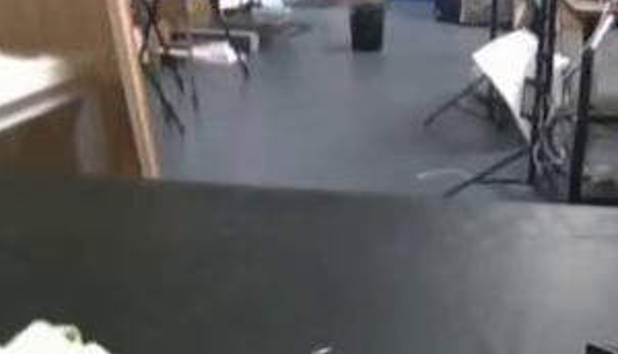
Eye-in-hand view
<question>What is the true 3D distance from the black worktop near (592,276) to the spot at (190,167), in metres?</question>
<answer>2.727</answer>
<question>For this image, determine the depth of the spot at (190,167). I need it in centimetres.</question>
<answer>310.6</answer>
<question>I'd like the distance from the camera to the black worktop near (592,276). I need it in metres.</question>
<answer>0.476</answer>
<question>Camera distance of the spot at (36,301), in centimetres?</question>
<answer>50.4</answer>
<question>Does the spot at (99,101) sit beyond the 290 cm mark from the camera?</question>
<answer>nope</answer>
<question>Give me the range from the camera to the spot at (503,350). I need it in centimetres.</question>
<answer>40.5</answer>
